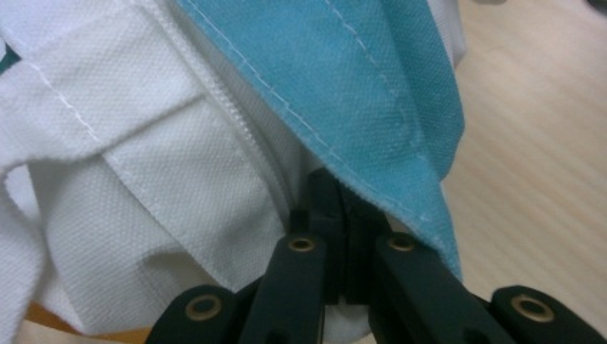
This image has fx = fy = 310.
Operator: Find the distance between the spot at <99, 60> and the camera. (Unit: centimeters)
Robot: 6.7
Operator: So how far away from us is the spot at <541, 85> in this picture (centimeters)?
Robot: 19.2
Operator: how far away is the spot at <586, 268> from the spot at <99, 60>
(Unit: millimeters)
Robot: 209
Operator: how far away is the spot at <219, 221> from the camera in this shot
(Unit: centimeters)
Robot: 7.8
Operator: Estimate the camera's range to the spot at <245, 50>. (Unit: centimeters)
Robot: 6.6
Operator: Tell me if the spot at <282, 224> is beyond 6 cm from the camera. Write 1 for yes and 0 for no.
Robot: 1
